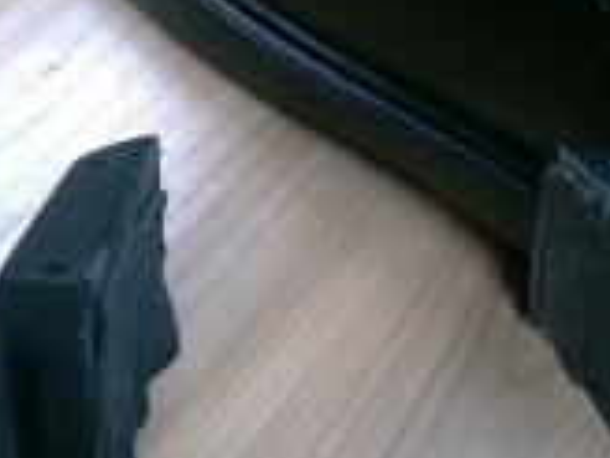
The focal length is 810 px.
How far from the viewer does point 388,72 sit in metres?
0.130

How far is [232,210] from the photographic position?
5.41 inches

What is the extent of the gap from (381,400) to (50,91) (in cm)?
7.6

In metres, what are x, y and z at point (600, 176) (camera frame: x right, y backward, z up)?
(0.033, -0.091, 0.006)

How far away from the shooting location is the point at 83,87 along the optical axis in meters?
0.135

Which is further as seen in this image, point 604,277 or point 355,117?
point 355,117

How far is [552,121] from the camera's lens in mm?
103

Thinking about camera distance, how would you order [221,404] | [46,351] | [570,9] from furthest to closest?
[221,404] > [570,9] > [46,351]

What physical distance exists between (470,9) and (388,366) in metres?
0.060

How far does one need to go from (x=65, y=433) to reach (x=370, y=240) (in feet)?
0.257

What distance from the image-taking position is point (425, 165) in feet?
0.454

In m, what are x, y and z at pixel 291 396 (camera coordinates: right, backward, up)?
(-0.002, -0.131, -0.027)

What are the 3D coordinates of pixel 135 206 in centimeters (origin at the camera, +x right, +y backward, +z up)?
(-1.9, -8.9, 0.3)

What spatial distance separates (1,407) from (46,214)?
0.026 metres

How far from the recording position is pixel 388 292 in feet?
0.468

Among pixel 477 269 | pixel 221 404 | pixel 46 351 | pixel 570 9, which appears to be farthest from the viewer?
pixel 477 269

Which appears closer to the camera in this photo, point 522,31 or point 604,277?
point 604,277

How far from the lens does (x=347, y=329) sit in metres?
0.138

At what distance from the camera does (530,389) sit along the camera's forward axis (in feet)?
0.479

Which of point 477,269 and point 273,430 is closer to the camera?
point 273,430

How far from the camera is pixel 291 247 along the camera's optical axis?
13.9 centimetres
